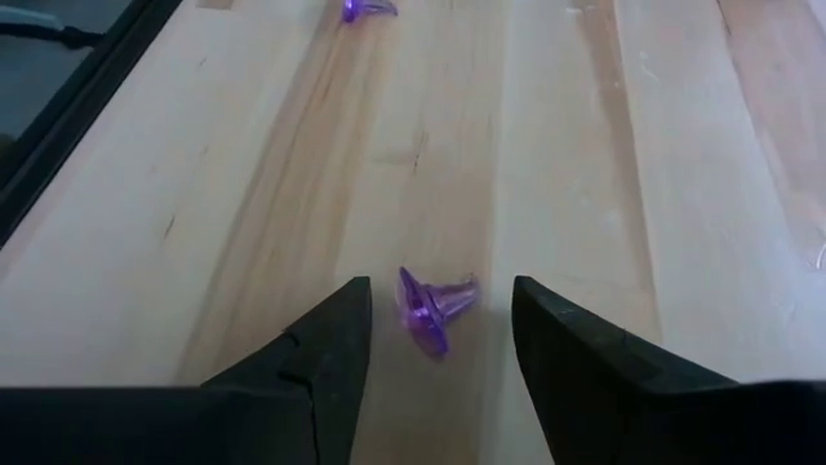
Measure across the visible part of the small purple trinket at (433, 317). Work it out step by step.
Real size ≈ 1.9 cm
Edges: (429, 356), (438, 285)
Apparent size = √((438 − 429)² + (356 − 285)²) = 72 px
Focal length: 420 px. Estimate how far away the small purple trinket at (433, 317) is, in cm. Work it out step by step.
Distance = focal length × real size / apparent size = 420 × 1.9 / 72 = 11.1 cm
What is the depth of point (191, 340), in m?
0.11
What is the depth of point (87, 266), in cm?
11.7
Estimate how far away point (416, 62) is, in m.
0.16
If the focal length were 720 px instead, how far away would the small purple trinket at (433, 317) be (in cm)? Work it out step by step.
Distance = focal length × real size / apparent size = 720 × 1.9 / 72 = 19.0 cm
